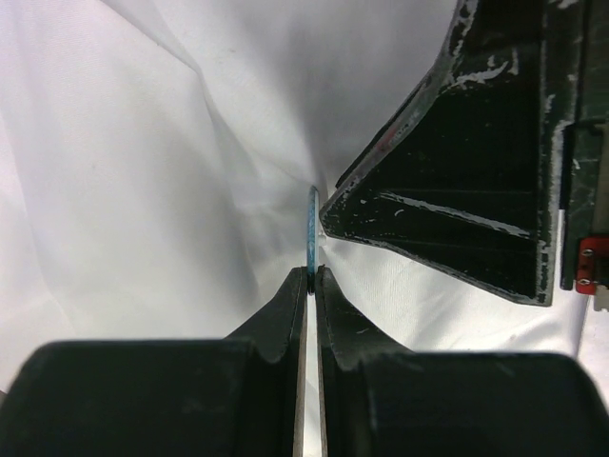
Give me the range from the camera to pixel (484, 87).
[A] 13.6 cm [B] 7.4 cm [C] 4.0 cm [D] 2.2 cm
B

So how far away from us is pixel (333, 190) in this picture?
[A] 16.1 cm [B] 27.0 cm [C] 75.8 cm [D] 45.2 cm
A

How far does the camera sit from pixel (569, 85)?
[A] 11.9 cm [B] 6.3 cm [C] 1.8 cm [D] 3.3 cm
B

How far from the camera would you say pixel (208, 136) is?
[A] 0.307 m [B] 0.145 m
B

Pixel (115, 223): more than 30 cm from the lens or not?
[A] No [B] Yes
A

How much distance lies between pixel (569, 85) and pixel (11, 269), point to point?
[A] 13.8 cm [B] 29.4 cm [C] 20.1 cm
C

